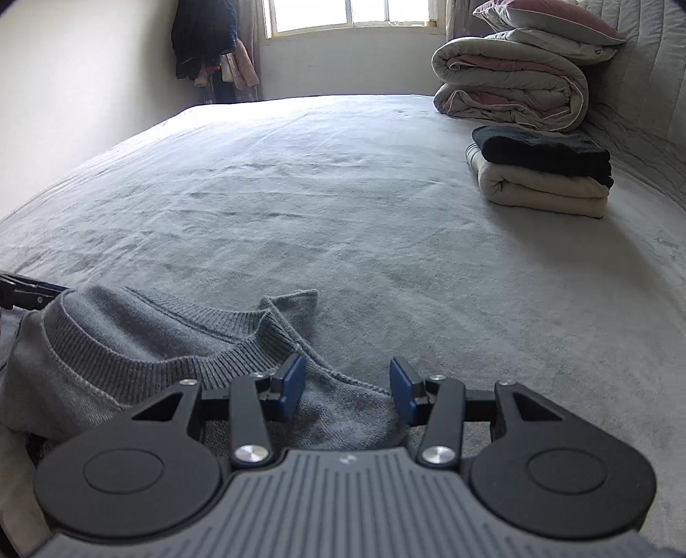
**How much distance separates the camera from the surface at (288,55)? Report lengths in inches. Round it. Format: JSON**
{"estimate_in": 81}

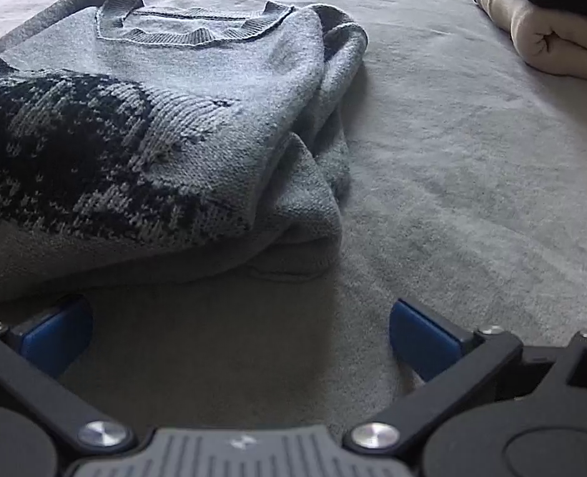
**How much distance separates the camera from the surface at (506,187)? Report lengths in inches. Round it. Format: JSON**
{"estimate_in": 8}

